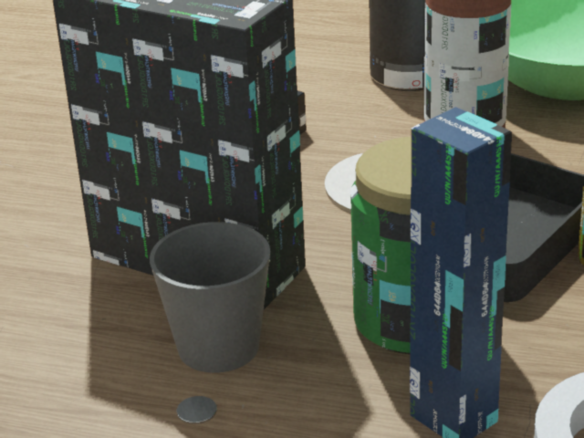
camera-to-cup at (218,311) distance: 32.8 inches
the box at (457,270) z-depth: 28.8 inches
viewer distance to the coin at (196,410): 32.8 inches
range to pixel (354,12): 53.8 inches
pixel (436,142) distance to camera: 27.7 inches
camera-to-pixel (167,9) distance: 33.3 inches
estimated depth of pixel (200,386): 33.7 inches
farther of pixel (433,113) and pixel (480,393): pixel (433,113)
